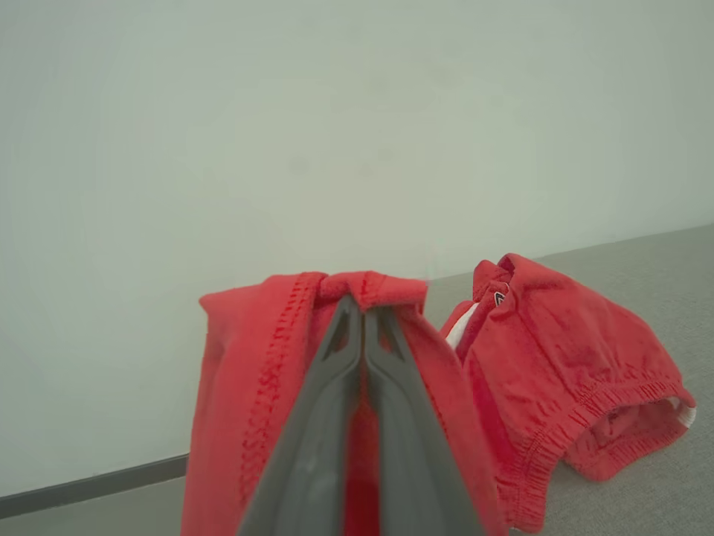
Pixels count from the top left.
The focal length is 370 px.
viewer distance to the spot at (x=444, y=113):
0.515 metres
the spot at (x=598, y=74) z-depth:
0.519 metres
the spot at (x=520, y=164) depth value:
0.559 metres
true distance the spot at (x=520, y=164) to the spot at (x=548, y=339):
0.419 metres
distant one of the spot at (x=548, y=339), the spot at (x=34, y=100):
the spot at (x=34, y=100)
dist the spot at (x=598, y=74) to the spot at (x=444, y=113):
0.238 metres
